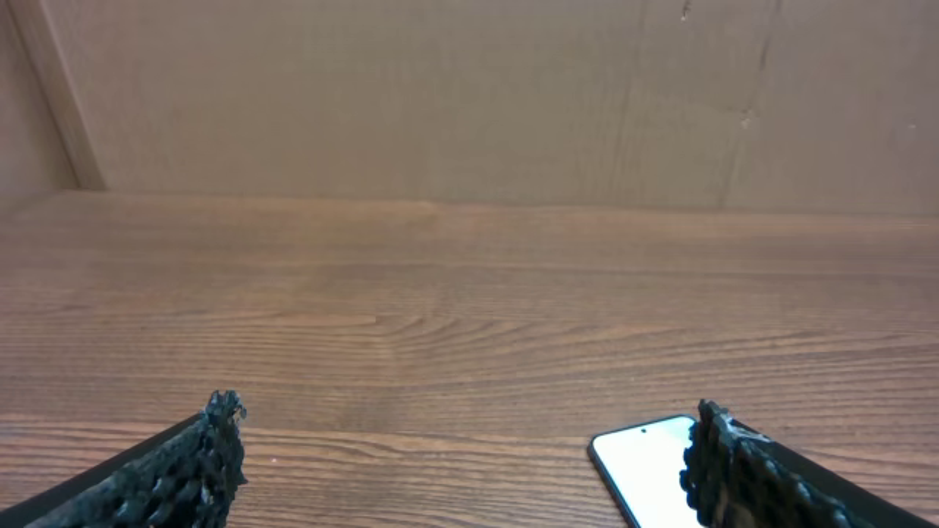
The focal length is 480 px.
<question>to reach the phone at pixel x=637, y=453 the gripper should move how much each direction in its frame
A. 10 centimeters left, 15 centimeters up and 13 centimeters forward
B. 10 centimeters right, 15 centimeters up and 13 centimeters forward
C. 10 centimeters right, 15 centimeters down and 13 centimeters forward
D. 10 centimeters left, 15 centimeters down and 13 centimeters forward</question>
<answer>C</answer>
